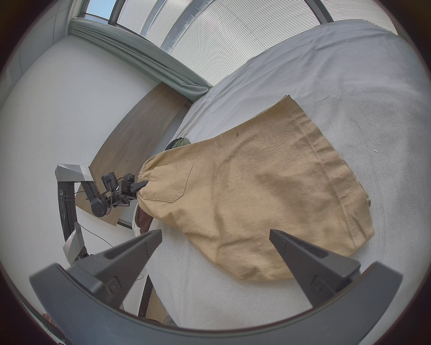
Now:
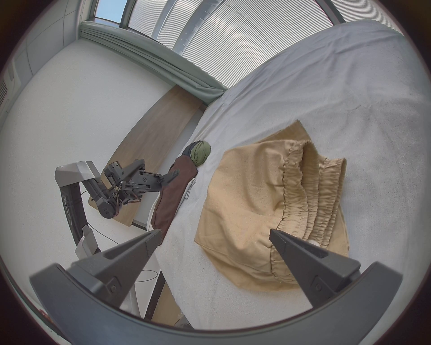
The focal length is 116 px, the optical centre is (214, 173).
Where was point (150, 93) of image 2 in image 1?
[135, 91]
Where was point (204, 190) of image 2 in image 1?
hidden
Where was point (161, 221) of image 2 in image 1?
[144, 218]
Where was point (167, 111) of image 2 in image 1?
[152, 108]
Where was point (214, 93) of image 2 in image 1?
[199, 91]
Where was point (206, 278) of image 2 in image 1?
[180, 268]
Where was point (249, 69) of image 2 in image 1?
[234, 68]
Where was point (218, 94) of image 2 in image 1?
[202, 91]
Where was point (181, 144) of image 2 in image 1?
[165, 141]
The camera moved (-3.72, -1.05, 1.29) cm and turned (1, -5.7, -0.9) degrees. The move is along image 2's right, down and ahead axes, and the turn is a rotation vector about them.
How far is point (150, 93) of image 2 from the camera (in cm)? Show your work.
In image 1: (135, 91)
Lens distortion: too large to triangulate
Estimated depth ≈ 98.3 cm
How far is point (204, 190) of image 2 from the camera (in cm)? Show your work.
In image 1: hidden, so can't triangulate
Estimated depth ≈ 35.9 cm
